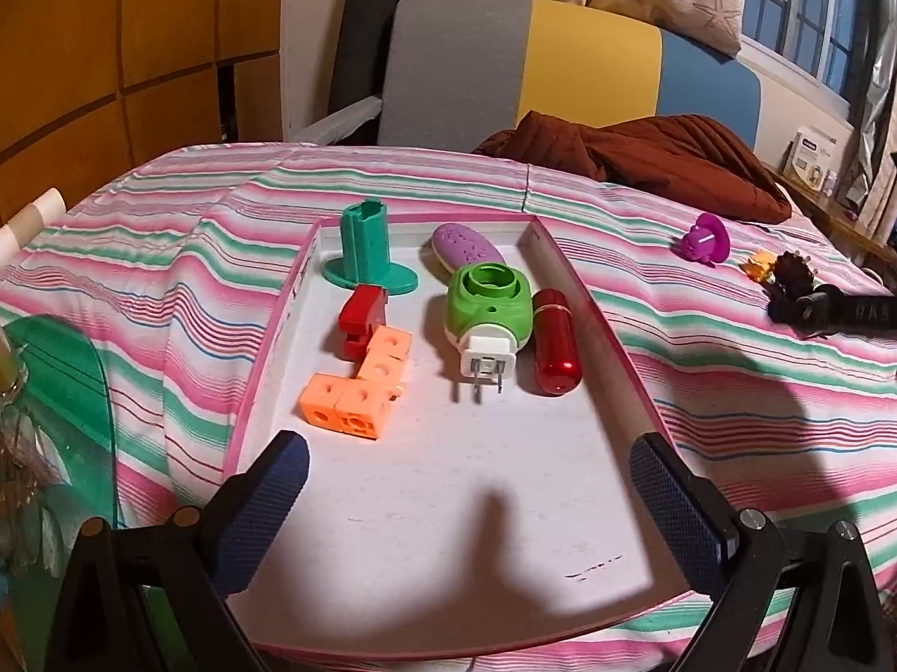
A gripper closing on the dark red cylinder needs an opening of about 2 cm.
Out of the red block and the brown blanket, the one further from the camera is the brown blanket.
